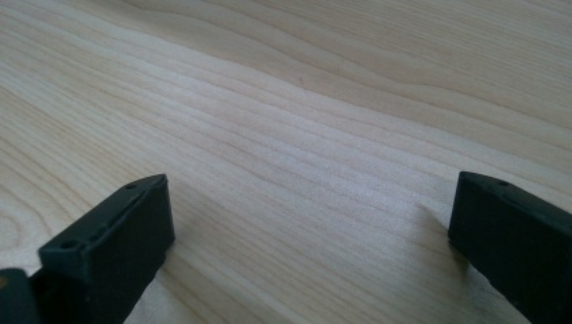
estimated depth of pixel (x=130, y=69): 0.130 metres
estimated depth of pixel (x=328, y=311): 0.087 metres
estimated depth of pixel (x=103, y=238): 0.056 metres
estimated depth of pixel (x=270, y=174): 0.107 metres
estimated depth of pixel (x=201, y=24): 0.143 metres
